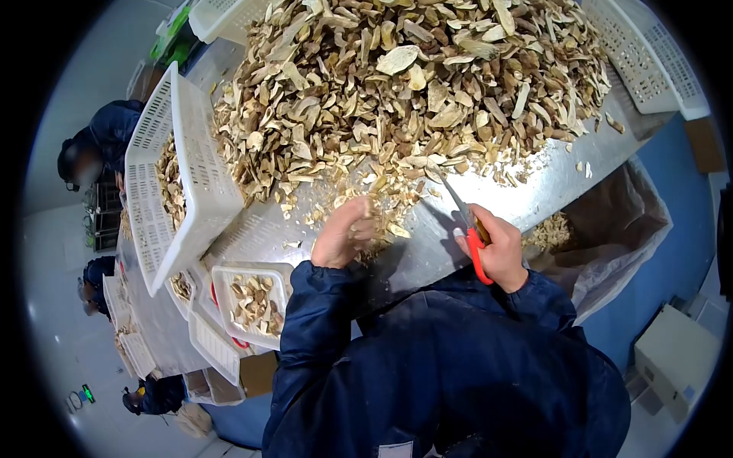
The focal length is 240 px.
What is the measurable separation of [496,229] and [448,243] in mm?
115

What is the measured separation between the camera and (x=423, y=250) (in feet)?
1.316

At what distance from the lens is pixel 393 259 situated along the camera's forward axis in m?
0.415

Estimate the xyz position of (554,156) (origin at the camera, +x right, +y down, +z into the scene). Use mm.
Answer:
(317, -156, 316)

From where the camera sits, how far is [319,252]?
1.090 ft

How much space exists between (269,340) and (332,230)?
0.407m

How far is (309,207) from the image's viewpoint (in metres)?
0.440

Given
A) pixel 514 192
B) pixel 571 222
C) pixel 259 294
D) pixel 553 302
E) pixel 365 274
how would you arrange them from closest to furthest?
pixel 553 302, pixel 514 192, pixel 365 274, pixel 259 294, pixel 571 222

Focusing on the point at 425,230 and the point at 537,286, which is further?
the point at 425,230

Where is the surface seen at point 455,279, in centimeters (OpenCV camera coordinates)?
(14.4, 6.9, 42.4)

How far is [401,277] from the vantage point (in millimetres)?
417

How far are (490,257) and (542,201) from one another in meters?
0.169

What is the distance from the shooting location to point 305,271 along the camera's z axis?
330mm

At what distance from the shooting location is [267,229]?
47.3cm

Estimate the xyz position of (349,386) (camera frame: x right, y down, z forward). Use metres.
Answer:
(-0.032, 0.156, 0.219)

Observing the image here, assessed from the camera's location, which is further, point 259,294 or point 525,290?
point 259,294

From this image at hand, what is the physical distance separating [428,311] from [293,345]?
23.7 centimetres

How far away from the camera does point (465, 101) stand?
0.279 m

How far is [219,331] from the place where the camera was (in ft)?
1.903

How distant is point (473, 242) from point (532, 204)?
0.161 metres

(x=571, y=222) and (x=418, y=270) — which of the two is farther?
(x=571, y=222)

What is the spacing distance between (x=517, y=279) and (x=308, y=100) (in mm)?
410

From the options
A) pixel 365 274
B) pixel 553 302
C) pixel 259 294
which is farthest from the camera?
pixel 259 294
